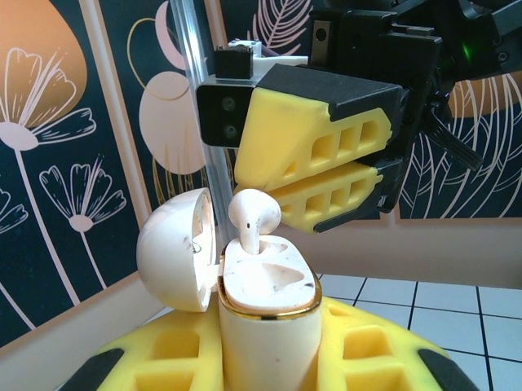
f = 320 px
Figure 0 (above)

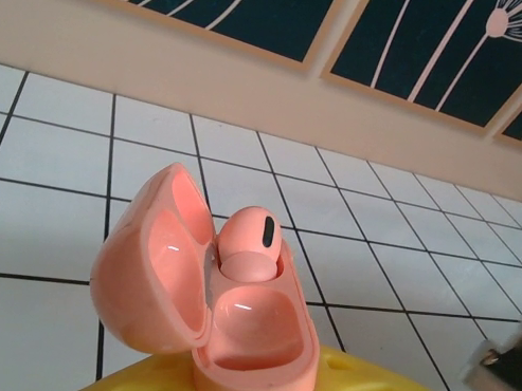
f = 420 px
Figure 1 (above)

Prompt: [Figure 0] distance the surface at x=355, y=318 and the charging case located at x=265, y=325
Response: 2.5cm

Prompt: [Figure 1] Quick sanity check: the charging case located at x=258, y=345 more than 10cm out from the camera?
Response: no

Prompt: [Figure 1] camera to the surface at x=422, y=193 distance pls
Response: 68.3cm

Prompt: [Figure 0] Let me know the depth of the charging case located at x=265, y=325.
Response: 5.8cm

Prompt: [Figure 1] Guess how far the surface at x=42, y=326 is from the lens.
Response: 25.9cm

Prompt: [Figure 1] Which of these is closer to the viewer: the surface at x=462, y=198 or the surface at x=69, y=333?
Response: the surface at x=69, y=333

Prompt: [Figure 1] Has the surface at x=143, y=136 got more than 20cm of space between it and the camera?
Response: yes

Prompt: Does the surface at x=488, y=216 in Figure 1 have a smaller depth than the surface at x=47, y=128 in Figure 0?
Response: no

